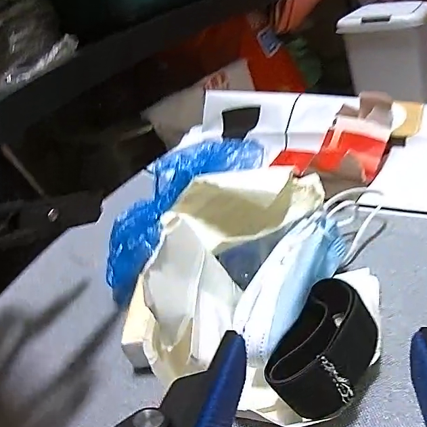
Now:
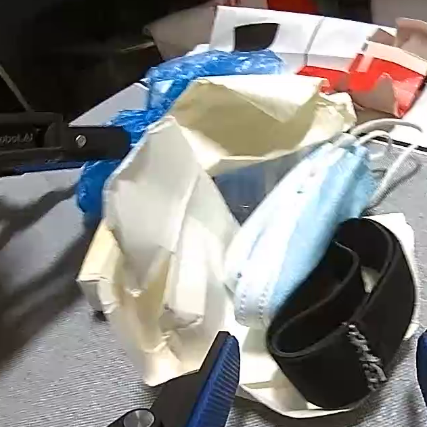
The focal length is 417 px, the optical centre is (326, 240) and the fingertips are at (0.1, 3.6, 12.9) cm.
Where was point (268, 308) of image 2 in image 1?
[265, 351]
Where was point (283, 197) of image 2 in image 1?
[270, 268]
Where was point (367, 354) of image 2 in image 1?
[337, 377]
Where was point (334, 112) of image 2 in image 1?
[306, 193]
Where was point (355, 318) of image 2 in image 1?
[327, 350]
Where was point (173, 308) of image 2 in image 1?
[197, 357]
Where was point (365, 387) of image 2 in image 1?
[340, 401]
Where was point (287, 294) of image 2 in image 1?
[278, 340]
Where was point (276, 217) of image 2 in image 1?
[266, 283]
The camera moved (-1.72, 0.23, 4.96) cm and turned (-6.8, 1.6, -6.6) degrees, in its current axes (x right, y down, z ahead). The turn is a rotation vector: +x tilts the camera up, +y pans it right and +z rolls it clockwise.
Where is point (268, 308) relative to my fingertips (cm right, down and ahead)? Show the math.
In image 1: (265, 351)
Lens distortion: small
With the camera's turn undone = (265, 351) rotated by (6.8, -1.6, 6.6) degrees = (245, 292)
Shift in x = 245 − 268 = -23 px
Pixels from centre = 245 − 326 = -81 px
Depth = (focal length × move right − pixels from centre × move ahead) ÷ shift = (417 × (-1.72) − (-81) × 4.96) ÷ (-23) = (-717.24 − (-401.76)) ÷ (-23) = -315.48 ÷ (-23) = 13.7 cm
Right of the camera = (x − centre x) × depth ÷ focal length = (268 − 326) × 13.7 ÷ 417 = -1.9 cm
Down from the camera = (y − centre y) × depth ÷ focal length = (308 − 240) × 13.7 ÷ 417 = 2.2 cm
Offset = (right, down, depth) − fingertips = (-1.9, 2.2, 13.7) − (0.1, 3.6, 12.9) = (-2.0, -1.4, 0.8) cm
Would closing now pinch that exact spot? maybe
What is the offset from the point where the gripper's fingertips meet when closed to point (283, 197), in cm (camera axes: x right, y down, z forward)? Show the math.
In image 1: (270, 268)
Lens distortion: small
With the camera's turn undone = (270, 268) rotated by (6.8, -1.6, 6.6) degrees = (258, 211)
Shift in x = 258 − 283 = -25 px
Pixels from centre = 258 − 326 = -68 px
Depth = (focal length × move right − pixels from centre × move ahead) ÷ shift = (417 × (-1.72) − (-68) × 4.96) ÷ (-25) = (-717.24 − (-337.28)) ÷ (-25) = -379.96 ÷ (-25) = 15.2 cm
Right of the camera = (x − centre x) × depth ÷ focal length = (283 − 326) × 15.2 ÷ 417 = -1.6 cm
Down from the camera = (y − centre y) × depth ÷ focal length = (197 − 240) × 15.2 ÷ 417 = -1.6 cm
Offset = (right, down, depth) − fingertips = (-1.6, -1.6, 15.2) − (0.1, 3.6, 12.9) = (-1.7, -5.2, 2.3) cm
Would closing now pinch that exact spot? no
